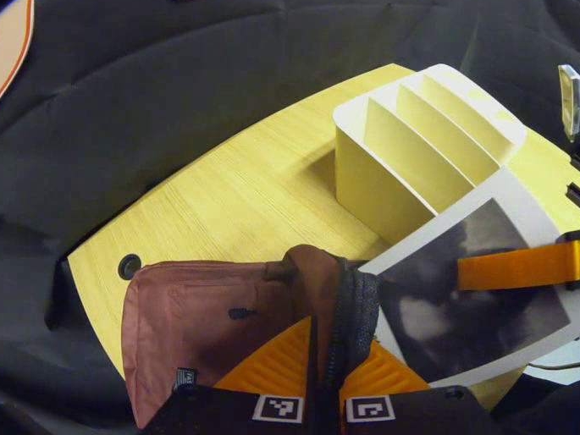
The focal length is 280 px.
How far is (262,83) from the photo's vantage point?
45.0cm

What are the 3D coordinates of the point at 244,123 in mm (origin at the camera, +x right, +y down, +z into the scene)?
(-100, -225, 535)

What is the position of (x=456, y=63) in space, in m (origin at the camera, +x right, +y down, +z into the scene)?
(0.601, -0.652, 0.706)

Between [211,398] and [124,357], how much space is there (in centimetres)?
27.4

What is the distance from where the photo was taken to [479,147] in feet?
1.05

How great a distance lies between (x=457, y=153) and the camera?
0.37 meters

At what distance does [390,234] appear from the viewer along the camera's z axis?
386 millimetres

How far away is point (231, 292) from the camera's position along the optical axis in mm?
309

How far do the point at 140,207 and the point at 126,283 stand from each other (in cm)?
17.3

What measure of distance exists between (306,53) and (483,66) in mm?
769

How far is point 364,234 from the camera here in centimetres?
42.3

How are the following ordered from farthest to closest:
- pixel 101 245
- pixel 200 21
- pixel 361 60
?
pixel 361 60 > pixel 101 245 > pixel 200 21

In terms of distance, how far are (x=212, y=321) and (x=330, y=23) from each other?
591mm

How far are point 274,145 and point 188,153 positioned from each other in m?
0.18

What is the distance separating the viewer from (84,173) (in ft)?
1.11

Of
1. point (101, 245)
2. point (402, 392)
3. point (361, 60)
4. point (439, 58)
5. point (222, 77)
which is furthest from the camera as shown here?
point (439, 58)

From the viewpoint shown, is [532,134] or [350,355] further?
[532,134]

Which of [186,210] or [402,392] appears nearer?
[402,392]

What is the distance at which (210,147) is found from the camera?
0.53 meters

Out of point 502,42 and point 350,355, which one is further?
point 502,42

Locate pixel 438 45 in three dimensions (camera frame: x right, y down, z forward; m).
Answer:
(0.483, -0.666, 0.634)

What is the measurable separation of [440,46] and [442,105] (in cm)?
52.5

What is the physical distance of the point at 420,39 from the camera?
584 millimetres
